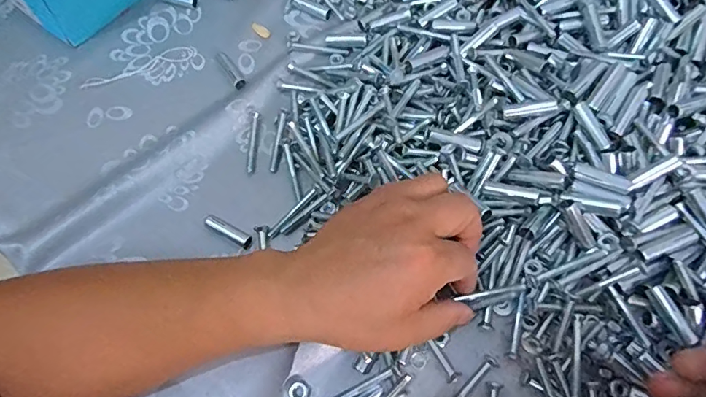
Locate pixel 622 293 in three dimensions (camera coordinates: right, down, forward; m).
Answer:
(0.185, 0.065, 0.323)

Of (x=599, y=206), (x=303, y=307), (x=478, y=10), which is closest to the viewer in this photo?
(x=303, y=307)

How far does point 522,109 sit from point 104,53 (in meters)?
0.386

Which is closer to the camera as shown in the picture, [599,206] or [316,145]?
[599,206]

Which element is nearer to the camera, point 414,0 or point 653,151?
point 653,151

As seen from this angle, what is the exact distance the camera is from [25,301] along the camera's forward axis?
0.284 metres

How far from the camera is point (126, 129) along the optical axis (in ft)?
1.367

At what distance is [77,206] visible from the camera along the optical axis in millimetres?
381

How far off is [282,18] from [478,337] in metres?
0.339

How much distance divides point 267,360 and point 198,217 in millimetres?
128

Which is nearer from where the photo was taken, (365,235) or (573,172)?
(365,235)

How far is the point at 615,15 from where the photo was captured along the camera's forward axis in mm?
410

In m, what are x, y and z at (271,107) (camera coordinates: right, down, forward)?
(-0.072, -0.081, 0.417)

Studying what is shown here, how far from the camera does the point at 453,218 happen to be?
0.290m

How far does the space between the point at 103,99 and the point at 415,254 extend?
33.3 centimetres

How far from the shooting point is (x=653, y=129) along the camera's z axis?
0.352 m

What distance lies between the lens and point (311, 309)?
0.265 meters

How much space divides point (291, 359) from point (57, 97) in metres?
0.326

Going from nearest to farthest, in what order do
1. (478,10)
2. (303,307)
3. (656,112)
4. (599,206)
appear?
1. (303,307)
2. (599,206)
3. (656,112)
4. (478,10)

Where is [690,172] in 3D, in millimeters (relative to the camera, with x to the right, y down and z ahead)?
(240, -18, 335)

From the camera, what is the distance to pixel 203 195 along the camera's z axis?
15.32 inches

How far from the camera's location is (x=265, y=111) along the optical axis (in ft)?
1.361

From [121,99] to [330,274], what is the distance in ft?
0.939
